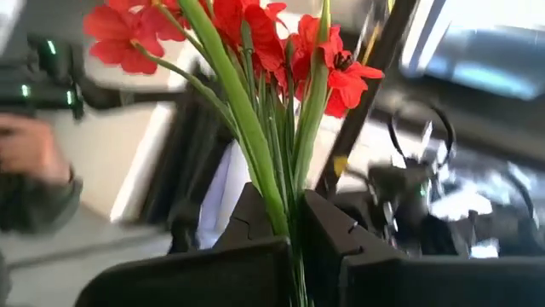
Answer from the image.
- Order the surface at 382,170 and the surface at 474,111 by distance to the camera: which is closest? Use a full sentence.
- Of the surface at 382,170 and the surface at 474,111, the camera is closer to the surface at 382,170.
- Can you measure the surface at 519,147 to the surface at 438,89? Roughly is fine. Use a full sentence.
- Between the surface at 519,147 and the surface at 438,89, the distance is 0.9 m.
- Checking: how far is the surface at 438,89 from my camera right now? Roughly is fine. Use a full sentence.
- The surface at 438,89 lies at roughly 2.6 m from the camera.
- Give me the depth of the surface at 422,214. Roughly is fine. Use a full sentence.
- The z-distance from the camera to the surface at 422,214 is 0.3 m.
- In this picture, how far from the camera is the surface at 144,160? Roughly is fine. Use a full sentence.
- The surface at 144,160 has a depth from the camera of 2.9 m.
